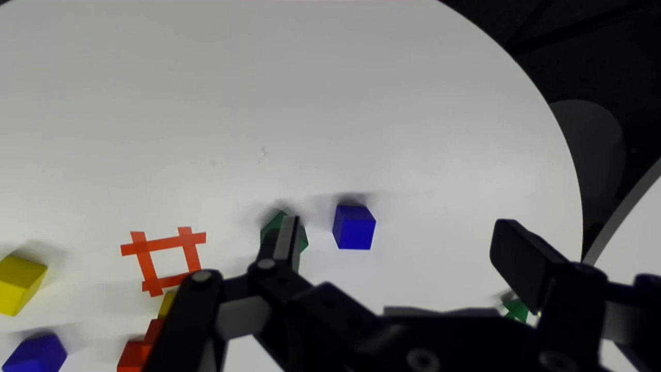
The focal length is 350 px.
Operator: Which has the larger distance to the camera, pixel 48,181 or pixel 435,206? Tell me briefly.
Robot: Pixel 435,206 lies farther out.
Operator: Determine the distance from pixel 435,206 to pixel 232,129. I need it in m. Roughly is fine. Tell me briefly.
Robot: I get 0.34 m.
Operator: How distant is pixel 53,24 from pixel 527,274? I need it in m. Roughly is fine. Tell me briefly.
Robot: Approximately 0.51 m.
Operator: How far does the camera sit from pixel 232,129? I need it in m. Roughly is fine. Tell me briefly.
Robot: That's 0.47 m.
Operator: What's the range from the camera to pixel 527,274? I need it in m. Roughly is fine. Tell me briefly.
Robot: 0.13 m, roughly.
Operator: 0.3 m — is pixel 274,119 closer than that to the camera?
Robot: no
